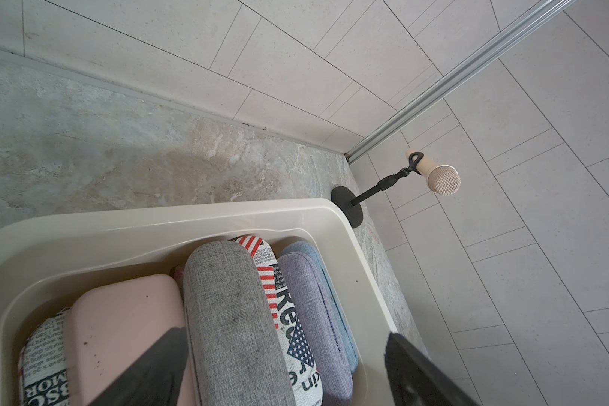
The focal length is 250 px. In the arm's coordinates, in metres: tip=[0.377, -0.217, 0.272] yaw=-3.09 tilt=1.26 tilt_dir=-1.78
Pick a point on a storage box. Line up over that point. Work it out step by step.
Storage box: at (23, 273)
Spot straight below the gripper: (127, 387)
Offset right in the image ~ -0.096 m
Offset up in the image ~ 0.031 m
Image right, in the arm's axes = (cos(yaw), sin(yaw)) = (cos(-3.09), sin(-3.09)) = (-0.999, -0.052)
Image up, in the arm's axes = (-sin(yaw), cos(yaw)) = (0.052, -0.999)
Move = offset right * image right + offset up * image up = -0.096 * (-0.999, -0.052) + 0.031 * (0.052, -0.999) = (0.098, -0.026) m
New position = tip + move = (0.377, -0.217) + (0.098, -0.026) = (0.475, -0.243) m
Distance to move = sqrt(0.098**2 + (-0.026)**2) = 0.101 m
Lined up before the move (within 0.02 m)? 0.101 >= 0.02, so no
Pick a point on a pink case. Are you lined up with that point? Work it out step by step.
Pink case: at (118, 319)
Spot straight below the gripper: (127, 387)
Offset right in the image ~ -0.043 m
Offset up in the image ~ 0.023 m
Image right, in the arm's axes = (cos(yaw), sin(yaw)) = (cos(-3.09), sin(-3.09)) = (-0.999, -0.052)
Image up, in the arm's axes = (-sin(yaw), cos(yaw)) = (0.052, -0.999)
Move = offset right * image right + offset up * image up = -0.043 * (-0.999, -0.052) + 0.023 * (0.052, -0.999) = (0.044, -0.021) m
New position = tip + move = (0.377, -0.217) + (0.044, -0.021) = (0.421, -0.238) m
Distance to move = sqrt(0.044**2 + (-0.021)**2) = 0.049 m
Lined up (within 0.02 m)? 0.049 >= 0.02, so no
